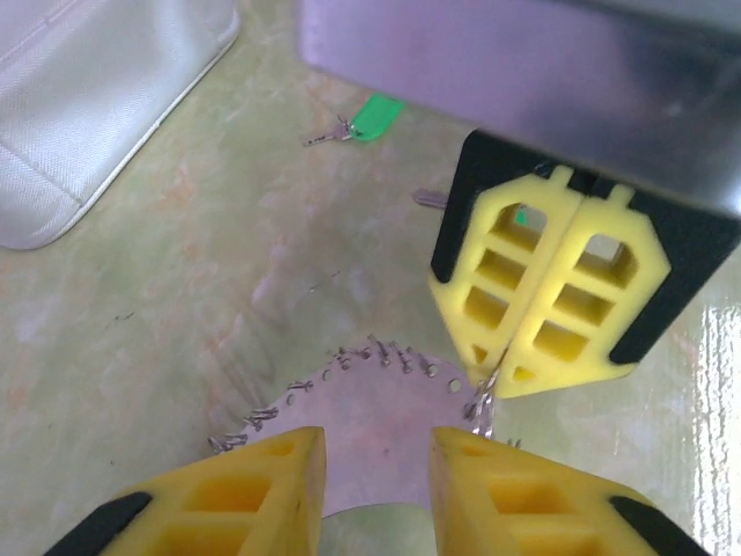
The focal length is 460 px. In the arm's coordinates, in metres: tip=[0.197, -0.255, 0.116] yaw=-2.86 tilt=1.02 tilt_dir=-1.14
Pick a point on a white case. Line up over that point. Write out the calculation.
White case: pixel (94, 70)
Spot straight below the gripper: (412, 449)
Offset right in the image ≈ -0.189 m
Offset up in the image ≈ 0.220 m
Image right, in the arm's axes = (cos(yaw), sin(yaw)) = (cos(-2.86), sin(-2.86)) = (-0.961, -0.278)
Image up, in the arm's axes = (-sin(yaw), cos(yaw)) = (0.278, -0.961)
Move = offset right · image right + offset up · image up = -0.189 · (-0.961, -0.278) + 0.220 · (0.278, -0.961) = (0.243, -0.159) m
Goal = tip + move = (0.197, -0.255) + (0.243, -0.159) = (0.440, -0.414) m
Distance to move = √(0.243² + (-0.159)²) = 0.290 m
Lined up before moving (within 0.02 m)? 0.290 ≥ 0.02, so no
